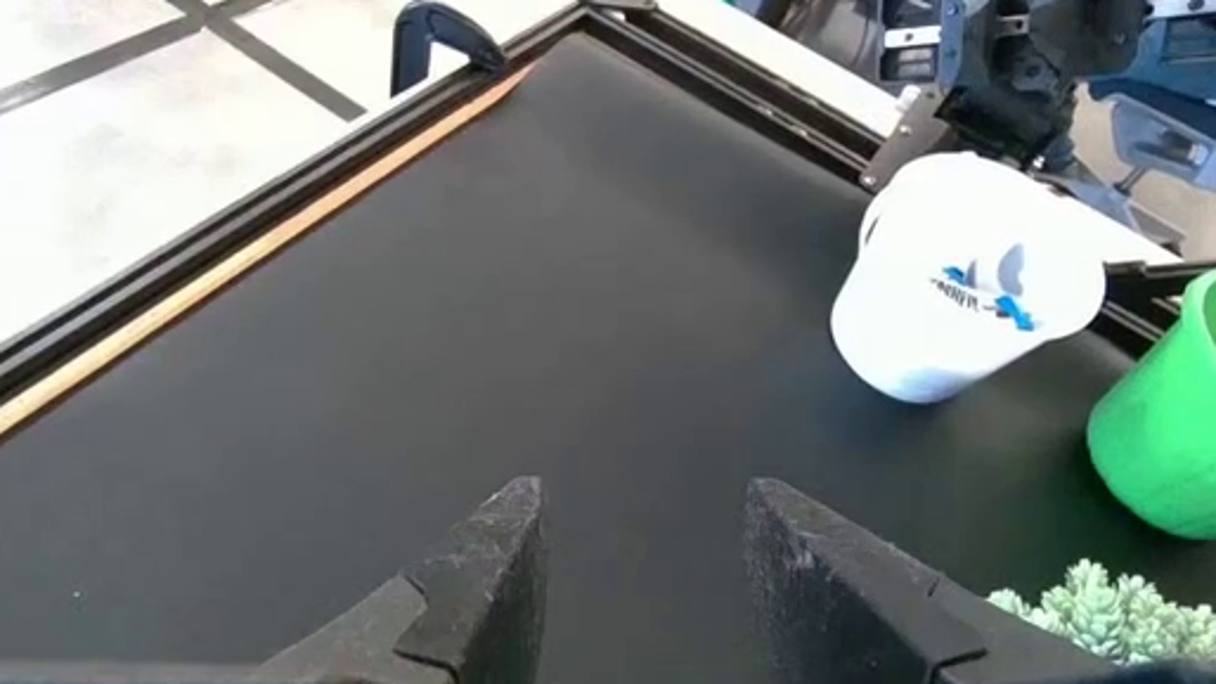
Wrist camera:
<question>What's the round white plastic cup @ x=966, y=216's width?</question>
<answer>Roughly 13.7 cm.</answer>
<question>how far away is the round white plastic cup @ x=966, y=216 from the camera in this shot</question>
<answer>The depth is 54.0 cm.</answer>
